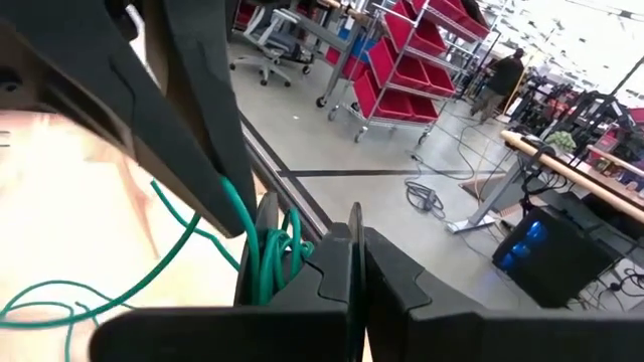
Say which is nearer to the lens: the spot at (470, 22) or the spot at (198, 108).

the spot at (198, 108)

Say which is nearer to the lens: the spot at (485, 30) or the spot at (214, 198).

the spot at (214, 198)

Say which is nearer to the lens: the spot at (210, 344) or the spot at (508, 216).

the spot at (210, 344)

how far away is the spot at (370, 342) from the camera in this shot
Measure in centimeters.

approx. 8.2 cm

Taking depth into account, what's the distance between the spot at (508, 216) and the spot at (198, 108)? Measure in centimeters.

approx. 339.0 cm

